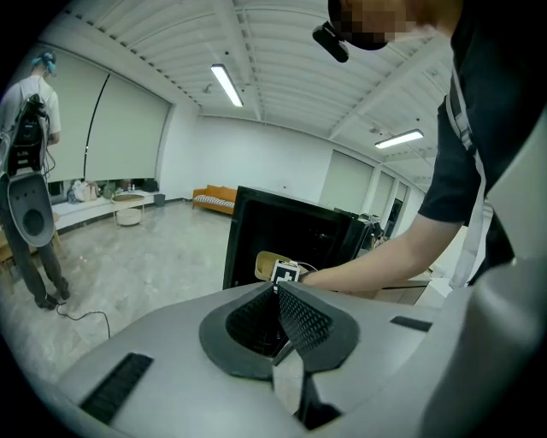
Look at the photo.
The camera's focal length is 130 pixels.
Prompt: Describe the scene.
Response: A wide, bright room with white walls and a shiny grey floor is seen through a fisheye lens. A person in a dark top reaches an arm towards a black box-like object, while another person wearing a backpack-like device stands at the left. An orange sofa and a small round table are in the background.

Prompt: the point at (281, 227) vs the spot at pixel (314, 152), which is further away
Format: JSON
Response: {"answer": "spot at pixel (314, 152)"}

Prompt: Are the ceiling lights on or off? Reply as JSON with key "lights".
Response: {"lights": "on"}

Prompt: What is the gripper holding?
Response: The gripper doesn't appear to be holding anything.

